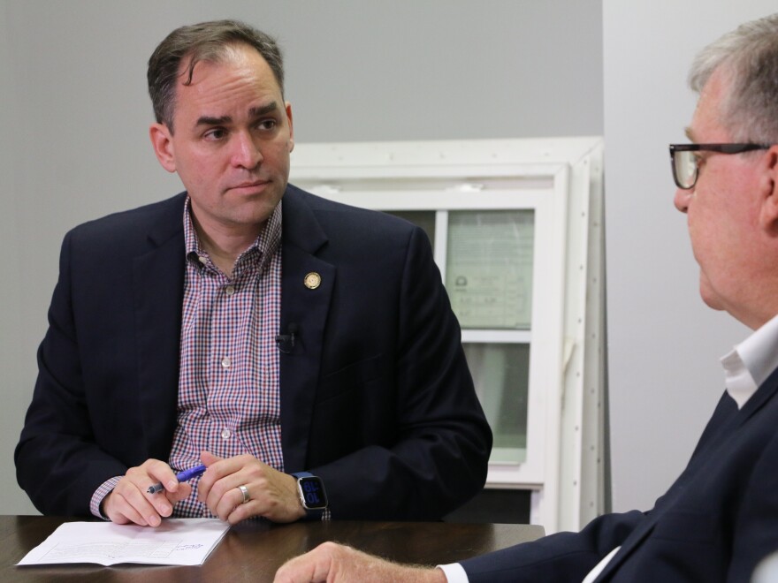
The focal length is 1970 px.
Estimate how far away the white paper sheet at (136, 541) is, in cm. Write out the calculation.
Edge pixels: (17, 565), (228, 525)
Actual size ≈ 21.9 cm
Size in the image = √((228 − 17)² + (565 − 525)²) = 215 px
Distance from the camera = focal length × actual size ÷ size in the image = 1970 × 21.9 ÷ 215 = 200.7 cm
